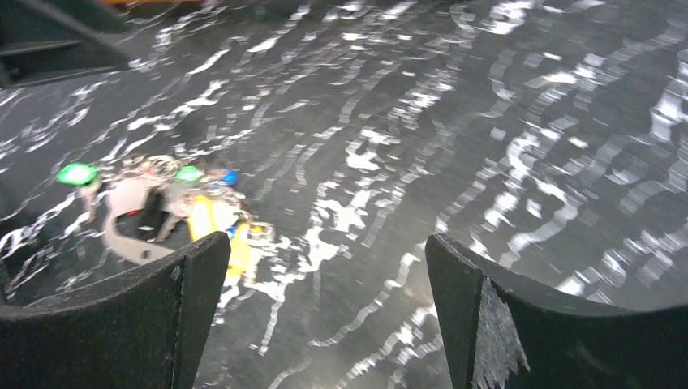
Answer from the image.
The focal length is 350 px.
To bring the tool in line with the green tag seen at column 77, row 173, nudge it left.
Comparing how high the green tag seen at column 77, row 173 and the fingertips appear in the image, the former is higher.
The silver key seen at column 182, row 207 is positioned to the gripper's left.
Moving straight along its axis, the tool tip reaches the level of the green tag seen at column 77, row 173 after 17.6 cm.
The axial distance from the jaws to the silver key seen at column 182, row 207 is 12.0 cm.
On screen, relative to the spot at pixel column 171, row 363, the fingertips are higher.
